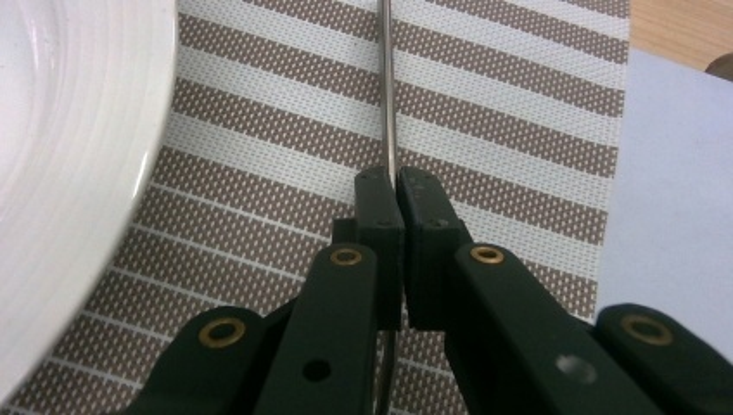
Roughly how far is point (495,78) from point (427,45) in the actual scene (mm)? about 26 millimetres
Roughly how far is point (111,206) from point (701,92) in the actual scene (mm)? about 187 millimetres
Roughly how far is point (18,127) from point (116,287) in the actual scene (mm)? about 51 millimetres
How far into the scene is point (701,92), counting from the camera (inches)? about 5.3 inches
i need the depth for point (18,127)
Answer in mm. about 101 millimetres
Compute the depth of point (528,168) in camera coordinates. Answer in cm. about 12.1 centimetres
